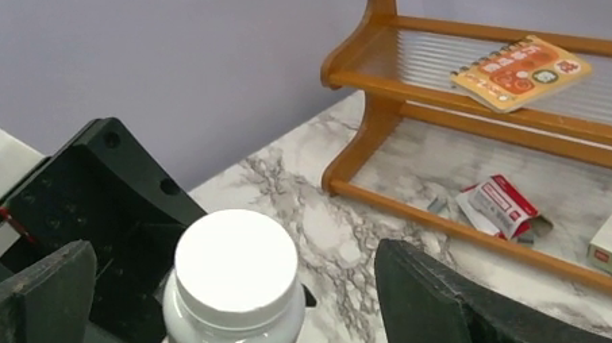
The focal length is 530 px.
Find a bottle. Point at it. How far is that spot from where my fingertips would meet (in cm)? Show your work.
Where the fingertips would meet: at (234, 250), depth ≈ 14.9 cm
Bottle: at (234, 293), depth ≈ 16.0 cm
Forward = object depth - fingertip depth = 16.0 - 14.9 = 1.1 cm
Right of the fingertips ≈ -0.1 cm
Down from the fingertips ≈ 1.4 cm
Total distance = √(forward² + right² + down²) = √(1.1² + (-0.1)² + 1.4²) = 1.8 cm
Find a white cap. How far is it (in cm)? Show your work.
Pixel: (237, 259)
Opposite edges: (175, 275), (296, 263)
Apparent size = √((296 - 175)² + (275 - 263)²) = 122 px
True size ≈ 3.8 cm
Distance from the camera = focal length × true size / apparent size = 530 × 3.8 / 122 = 16.5 cm
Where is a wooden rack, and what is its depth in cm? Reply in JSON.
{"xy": [366, 64], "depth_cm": 60.4}
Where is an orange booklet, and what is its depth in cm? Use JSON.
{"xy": [531, 68], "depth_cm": 49.6}
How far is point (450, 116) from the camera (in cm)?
70.3
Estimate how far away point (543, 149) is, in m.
0.633
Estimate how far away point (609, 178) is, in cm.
58.4
